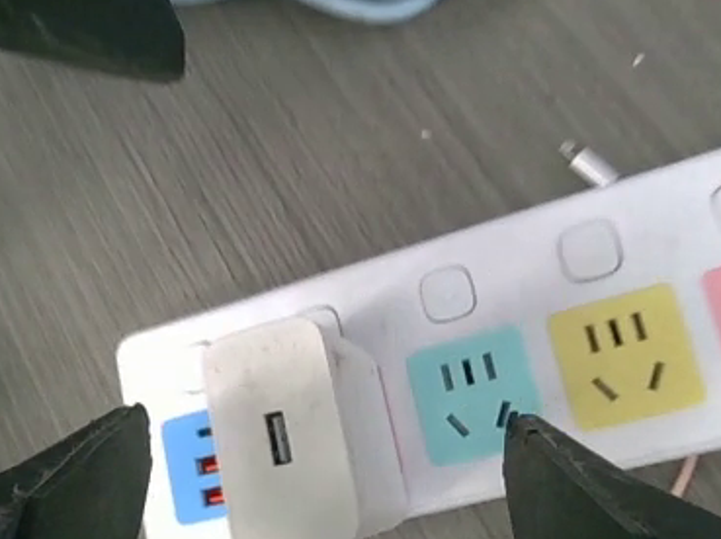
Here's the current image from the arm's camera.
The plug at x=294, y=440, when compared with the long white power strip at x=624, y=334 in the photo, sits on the left.
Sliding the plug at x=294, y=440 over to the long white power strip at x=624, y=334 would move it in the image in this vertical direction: up.
